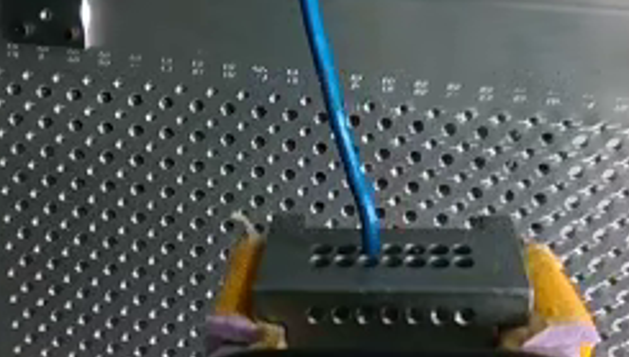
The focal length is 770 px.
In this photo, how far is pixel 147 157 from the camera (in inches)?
20.19

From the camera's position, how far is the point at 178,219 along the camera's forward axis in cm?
52.3

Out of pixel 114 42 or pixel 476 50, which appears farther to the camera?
pixel 114 42

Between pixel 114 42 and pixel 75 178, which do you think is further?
pixel 75 178

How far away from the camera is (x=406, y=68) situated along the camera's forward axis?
18.21 inches

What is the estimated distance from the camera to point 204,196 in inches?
20.25

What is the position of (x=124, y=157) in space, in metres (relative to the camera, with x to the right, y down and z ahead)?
(-0.123, -0.014, 0.516)

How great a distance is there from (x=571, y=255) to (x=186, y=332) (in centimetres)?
26.6

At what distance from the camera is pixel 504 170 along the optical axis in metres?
0.471

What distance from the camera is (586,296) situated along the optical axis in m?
0.486

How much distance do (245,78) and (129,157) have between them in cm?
9.6

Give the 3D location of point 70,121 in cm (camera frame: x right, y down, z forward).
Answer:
(-15.7, -3.7, 51.6)

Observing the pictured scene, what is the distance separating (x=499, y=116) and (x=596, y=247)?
104 millimetres

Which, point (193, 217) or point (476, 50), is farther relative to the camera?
point (193, 217)

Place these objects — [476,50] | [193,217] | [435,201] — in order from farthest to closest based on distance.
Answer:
[193,217] → [435,201] → [476,50]

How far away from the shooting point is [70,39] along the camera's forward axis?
0.491 meters

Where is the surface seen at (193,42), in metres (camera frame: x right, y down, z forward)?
(-0.074, -0.084, 0.483)

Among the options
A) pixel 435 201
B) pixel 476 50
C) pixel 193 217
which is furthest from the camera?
pixel 193 217

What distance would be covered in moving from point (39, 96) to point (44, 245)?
10.4cm

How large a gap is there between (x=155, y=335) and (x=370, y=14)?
270 millimetres

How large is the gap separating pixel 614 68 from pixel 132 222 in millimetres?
324

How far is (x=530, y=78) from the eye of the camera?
17.72 inches

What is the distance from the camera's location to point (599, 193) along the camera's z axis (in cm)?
46.4
